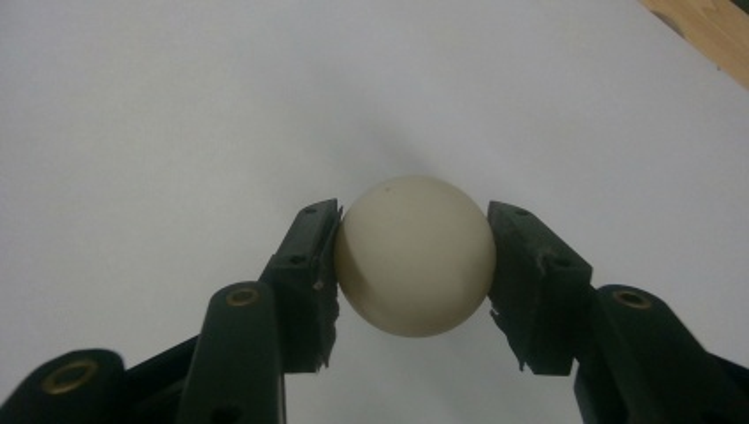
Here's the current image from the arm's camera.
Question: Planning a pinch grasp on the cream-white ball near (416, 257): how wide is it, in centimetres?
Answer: The cream-white ball near (416, 257) measures 3.8 centimetres across.

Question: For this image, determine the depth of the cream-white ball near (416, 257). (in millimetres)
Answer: Looking through the camera, the cream-white ball near (416, 257) is about 84 millimetres away.

